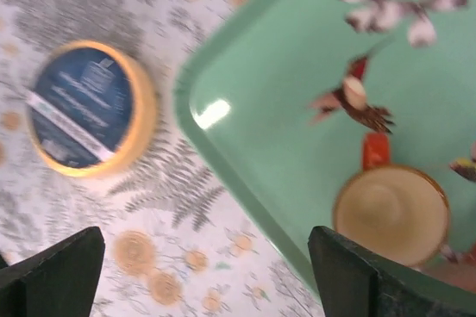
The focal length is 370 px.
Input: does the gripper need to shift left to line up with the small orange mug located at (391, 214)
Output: No
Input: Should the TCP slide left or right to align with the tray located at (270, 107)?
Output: Right
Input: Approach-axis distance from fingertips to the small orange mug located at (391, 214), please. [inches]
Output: ~1.9 inches
